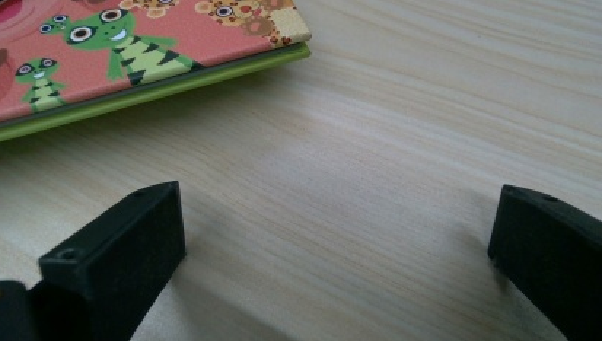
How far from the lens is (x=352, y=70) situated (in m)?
0.129

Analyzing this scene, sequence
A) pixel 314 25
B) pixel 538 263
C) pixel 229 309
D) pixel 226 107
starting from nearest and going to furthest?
pixel 538 263 < pixel 229 309 < pixel 226 107 < pixel 314 25

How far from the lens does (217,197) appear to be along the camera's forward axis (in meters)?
0.104

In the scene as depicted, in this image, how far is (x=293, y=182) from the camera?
106 millimetres

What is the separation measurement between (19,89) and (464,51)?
155 mm

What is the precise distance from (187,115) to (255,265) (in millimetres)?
62

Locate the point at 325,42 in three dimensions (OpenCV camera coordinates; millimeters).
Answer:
(11, -55, 137)

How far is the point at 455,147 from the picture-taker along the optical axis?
0.112 meters

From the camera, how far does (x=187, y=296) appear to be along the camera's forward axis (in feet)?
0.296

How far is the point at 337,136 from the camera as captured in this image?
0.377 feet

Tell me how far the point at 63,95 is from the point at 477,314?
0.126 meters

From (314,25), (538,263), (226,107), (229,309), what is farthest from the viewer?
(314,25)

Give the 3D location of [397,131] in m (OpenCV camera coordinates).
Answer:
(0.035, -0.014, 0.116)

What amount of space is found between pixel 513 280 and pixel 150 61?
0.111 metres

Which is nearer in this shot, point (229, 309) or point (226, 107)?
point (229, 309)

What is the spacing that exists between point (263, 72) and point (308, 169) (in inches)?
1.91

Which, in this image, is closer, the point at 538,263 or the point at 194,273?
the point at 538,263

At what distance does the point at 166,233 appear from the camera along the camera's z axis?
7.2cm

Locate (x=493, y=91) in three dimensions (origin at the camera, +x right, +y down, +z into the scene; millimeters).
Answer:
(76, -32, 124)

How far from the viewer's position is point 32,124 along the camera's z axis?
8.4 cm

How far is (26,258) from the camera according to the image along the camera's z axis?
0.312 feet

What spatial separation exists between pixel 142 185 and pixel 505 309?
117 mm

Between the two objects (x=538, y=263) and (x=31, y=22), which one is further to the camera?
(x=31, y=22)
